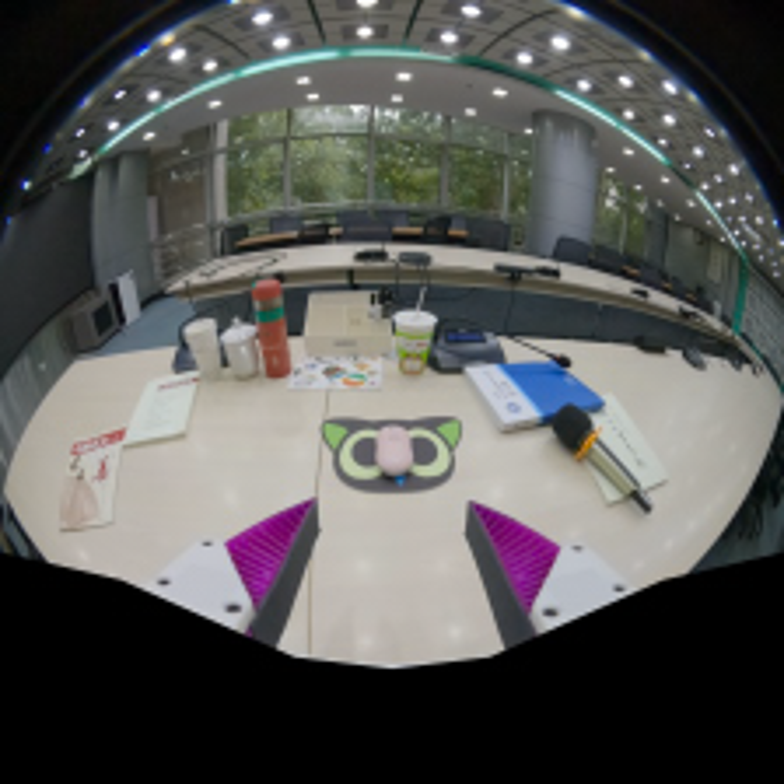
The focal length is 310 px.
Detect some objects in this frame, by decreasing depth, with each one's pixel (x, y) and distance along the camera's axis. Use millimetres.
- beige storage box: [337, 323], 769 mm
- sticker sheet: [316, 372], 699 mm
- green paper cup: [414, 330], 619 mm
- red thermos bottle: [271, 327], 607 mm
- white ceramic mug: [239, 341], 603 mm
- red and white leaflet: [162, 407], 550 mm
- cat-shaped mouse pad: [435, 439], 531 mm
- black conference microphone: [575, 428], 470 mm
- pink computer mouse: [393, 456], 453 mm

